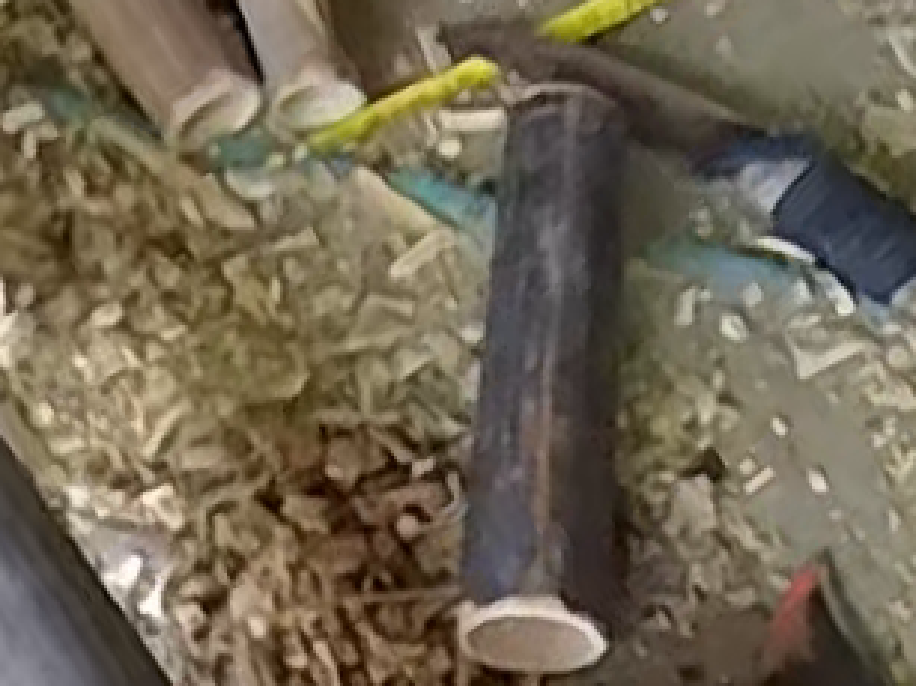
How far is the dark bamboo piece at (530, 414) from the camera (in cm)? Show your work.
Edge pixels: (563, 91), (537, 673)
True size ≈ 23.7 cm
Size in the image = √((563 − 537)² + (673 − 91)²) = 583 px
Focal length ≈ 1780 px
Distance from the camera = focal length × true size / size in the image = 1780 × 23.7 / 583 = 72.4 cm
